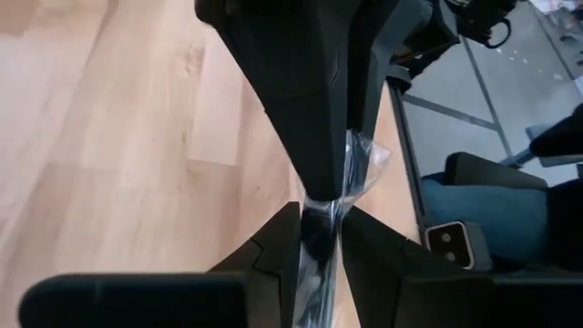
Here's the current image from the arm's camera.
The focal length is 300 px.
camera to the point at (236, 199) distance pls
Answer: about 24.9 centimetres
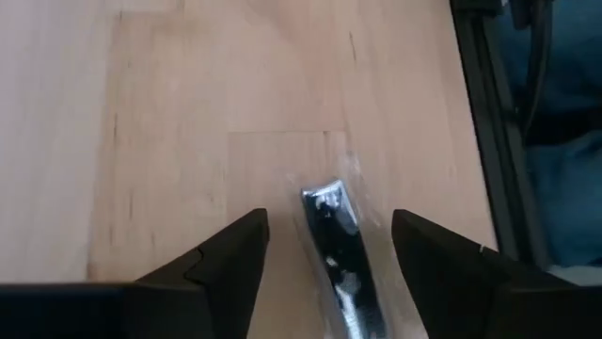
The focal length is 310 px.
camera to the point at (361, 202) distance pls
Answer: about 11.5 centimetres
